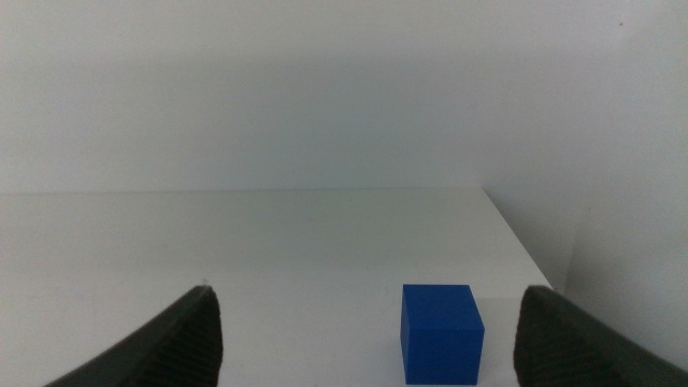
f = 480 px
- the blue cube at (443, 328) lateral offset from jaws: right 2.3 inches
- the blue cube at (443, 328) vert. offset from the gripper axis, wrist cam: down 4.5 inches
